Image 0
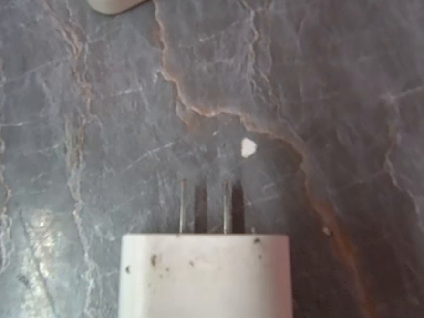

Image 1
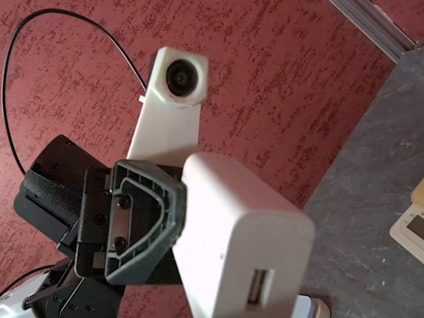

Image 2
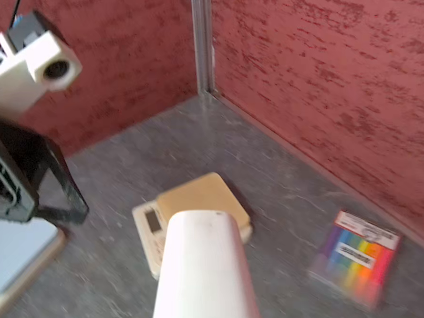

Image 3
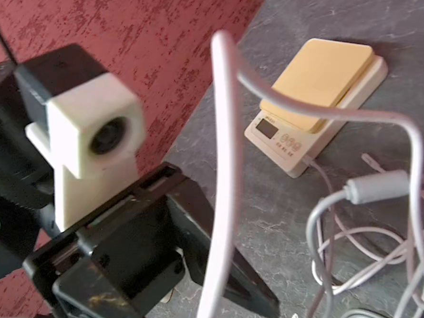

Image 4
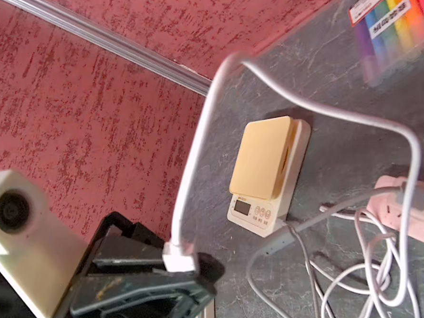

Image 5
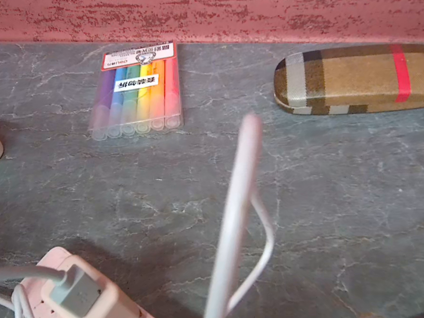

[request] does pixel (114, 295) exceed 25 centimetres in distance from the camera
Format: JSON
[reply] {"estimate": false}
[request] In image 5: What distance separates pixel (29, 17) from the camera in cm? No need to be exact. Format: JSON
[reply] {"estimate_cm": 49}
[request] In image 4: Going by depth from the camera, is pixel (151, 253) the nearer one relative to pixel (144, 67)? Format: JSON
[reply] {"estimate": true}
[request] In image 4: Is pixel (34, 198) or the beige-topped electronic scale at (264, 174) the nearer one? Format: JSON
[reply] {"estimate": "pixel (34, 198)"}
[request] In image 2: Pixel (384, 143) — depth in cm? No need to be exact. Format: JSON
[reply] {"estimate_cm": 54}
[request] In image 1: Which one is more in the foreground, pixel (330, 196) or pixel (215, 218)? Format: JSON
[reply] {"estimate": "pixel (215, 218)"}
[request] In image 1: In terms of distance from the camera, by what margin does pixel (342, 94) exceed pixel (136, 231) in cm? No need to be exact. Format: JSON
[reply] {"estimate_cm": 53}
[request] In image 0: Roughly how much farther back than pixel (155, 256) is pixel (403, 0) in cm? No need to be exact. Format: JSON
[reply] {"estimate_cm": 6}
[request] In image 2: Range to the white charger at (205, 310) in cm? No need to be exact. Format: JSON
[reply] {"estimate_cm": 7}
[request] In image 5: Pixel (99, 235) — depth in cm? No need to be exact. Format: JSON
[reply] {"estimate_cm": 26}
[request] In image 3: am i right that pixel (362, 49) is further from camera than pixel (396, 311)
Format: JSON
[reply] {"estimate": true}
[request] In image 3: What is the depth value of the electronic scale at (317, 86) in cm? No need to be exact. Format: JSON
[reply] {"estimate_cm": 44}
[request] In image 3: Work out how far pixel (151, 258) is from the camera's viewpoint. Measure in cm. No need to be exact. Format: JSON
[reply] {"estimate_cm": 19}
